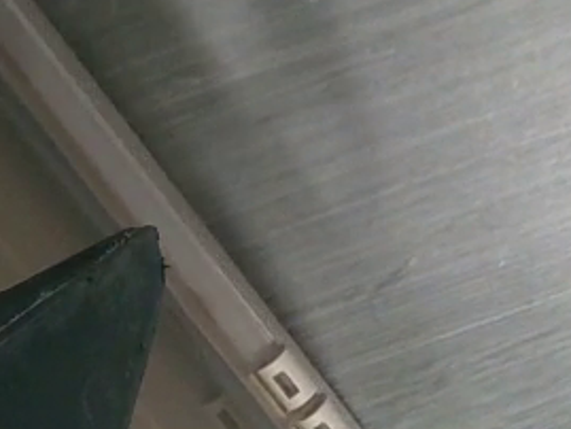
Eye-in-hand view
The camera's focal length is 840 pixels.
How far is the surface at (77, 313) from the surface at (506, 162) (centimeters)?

They're about 25.2 cm apart.

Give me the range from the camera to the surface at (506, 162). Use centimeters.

The surface at (506, 162) sits about 33.9 cm away.

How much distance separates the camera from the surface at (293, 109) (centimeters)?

33.9 cm.

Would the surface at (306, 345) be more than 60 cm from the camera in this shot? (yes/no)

no

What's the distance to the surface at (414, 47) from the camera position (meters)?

The depth is 0.330 m.

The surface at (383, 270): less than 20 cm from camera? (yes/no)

no

